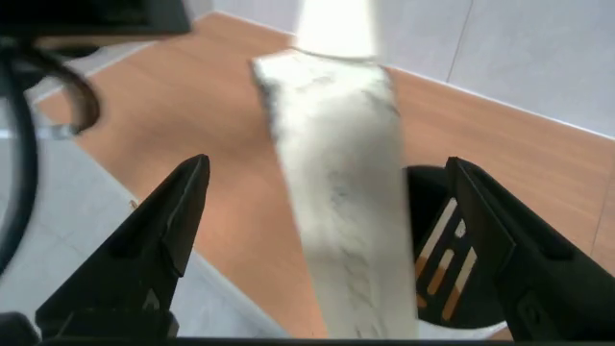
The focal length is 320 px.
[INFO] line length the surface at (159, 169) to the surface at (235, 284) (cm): 29.2
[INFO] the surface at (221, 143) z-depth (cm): 61.6
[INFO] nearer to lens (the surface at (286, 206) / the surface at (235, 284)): surface at (235, 284)
